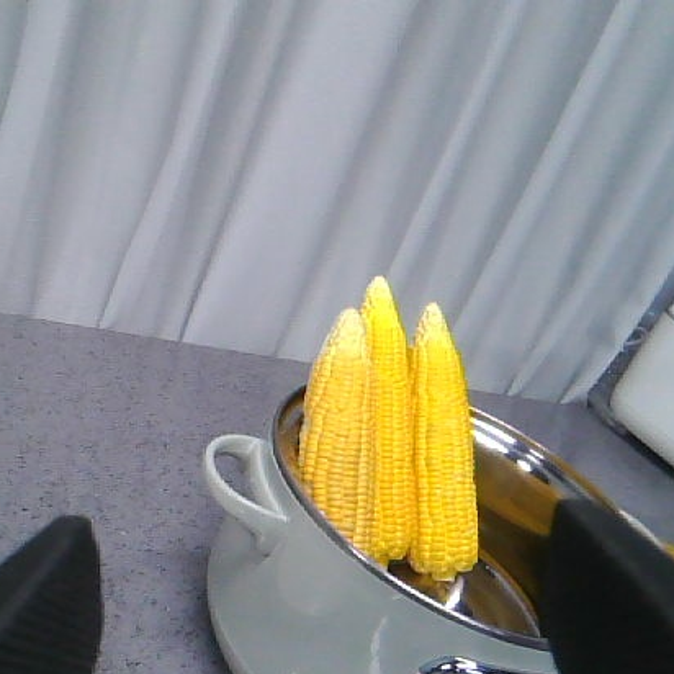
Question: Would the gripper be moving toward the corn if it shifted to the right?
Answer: Yes.

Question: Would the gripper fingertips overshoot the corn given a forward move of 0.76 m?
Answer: Yes.

